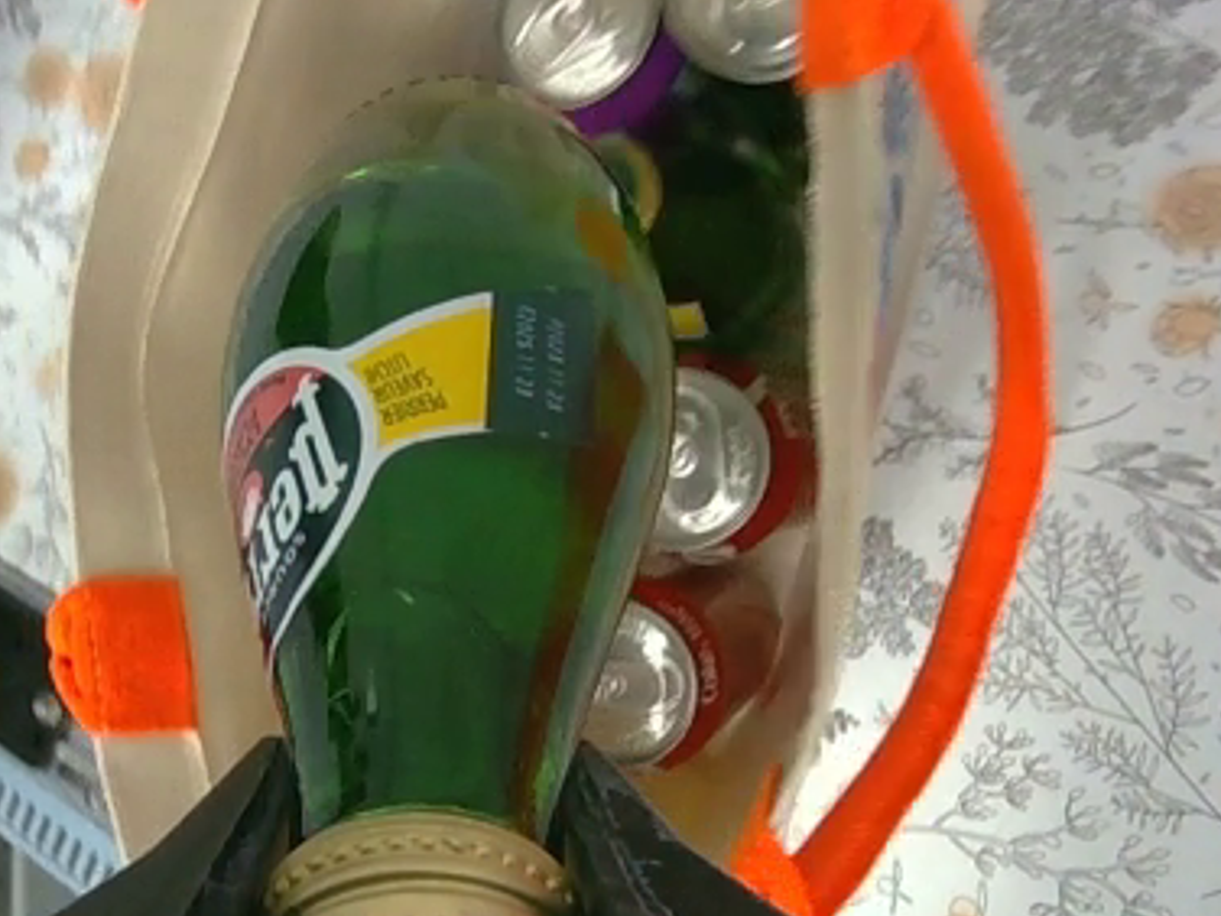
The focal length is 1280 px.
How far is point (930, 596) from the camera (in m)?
0.468
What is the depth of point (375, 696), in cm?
12.0
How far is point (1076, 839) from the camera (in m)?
0.454
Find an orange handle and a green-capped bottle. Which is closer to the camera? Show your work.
Orange handle: at (878, 8), depth ≈ 22.4 cm
Green-capped bottle: at (453, 345), depth ≈ 13.5 cm
Depths: 13.5 < 22.4
Closer to the camera: green-capped bottle
